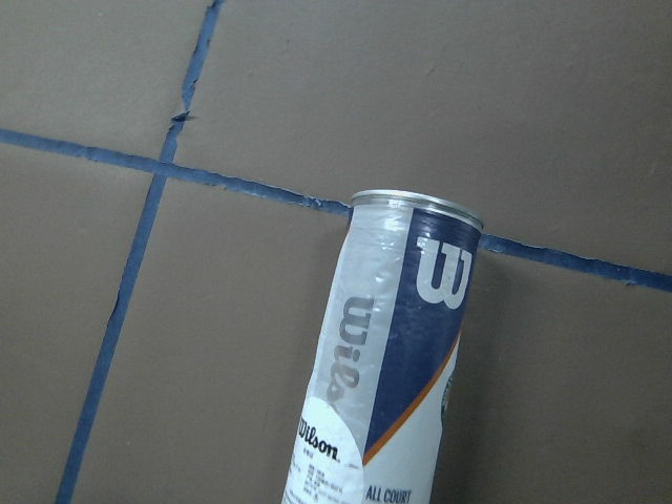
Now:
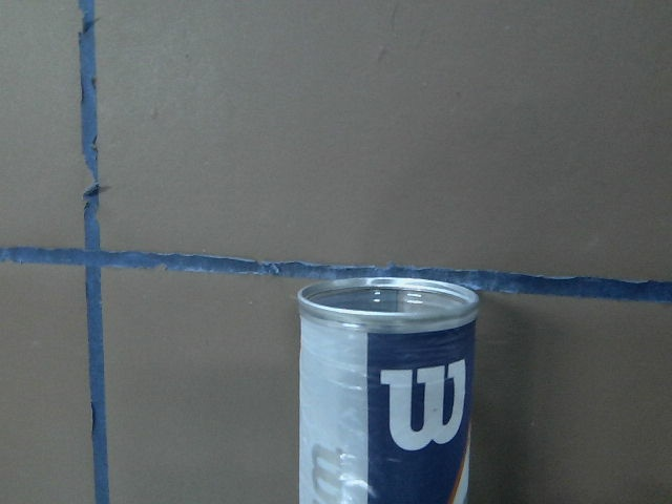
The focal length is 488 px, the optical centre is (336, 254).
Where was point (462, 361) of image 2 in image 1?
[470, 255]
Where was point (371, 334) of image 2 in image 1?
[415, 208]
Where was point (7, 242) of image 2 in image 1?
[88, 142]
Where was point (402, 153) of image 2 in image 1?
[434, 139]
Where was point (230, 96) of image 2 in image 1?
[314, 74]
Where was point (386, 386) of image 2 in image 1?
[420, 249]
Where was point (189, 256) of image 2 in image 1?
[248, 182]
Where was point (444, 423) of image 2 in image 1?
[453, 293]
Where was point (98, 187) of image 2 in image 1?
[186, 115]
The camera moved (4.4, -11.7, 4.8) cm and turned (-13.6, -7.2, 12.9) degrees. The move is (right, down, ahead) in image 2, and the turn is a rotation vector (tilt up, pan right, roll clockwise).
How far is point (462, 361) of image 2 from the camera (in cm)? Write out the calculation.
Same point in image 1: (470, 255)
Lens distortion: small
With the camera's turn undone = (470, 255) rotated by (13.6, 7.2, -12.9) degrees = (528, 95)
Disparity in y = 95 - 361 = -266 px
Pixels from centre = 95 - 254 = -159 px
Depth = (focal length * move down - pixels from centre * move ahead) / disparity = (488 * (-11.7) - (-159) * 4.8) / (-266) = (-5709.6 - (-763.2)) / (-266) = -4946.4 / (-266) = 18.6 cm
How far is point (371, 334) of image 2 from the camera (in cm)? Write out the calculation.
Same point in image 1: (415, 208)
Lens distortion: small
With the camera's turn undone = (415, 208) rotated by (13.6, 7.2, -12.9) degrees = (459, 58)
Disparity in y = 58 - 334 = -276 px
Pixels from centre = 58 - 254 = -196 px
Depth = (focal length * move down - pixels from centre * move ahead) / disparity = (488 * (-11.7) - (-196) * 4.8) / (-276) = (-5709.6 - (-940.8)) / (-276) = -4768.8 / (-276) = 17.3 cm
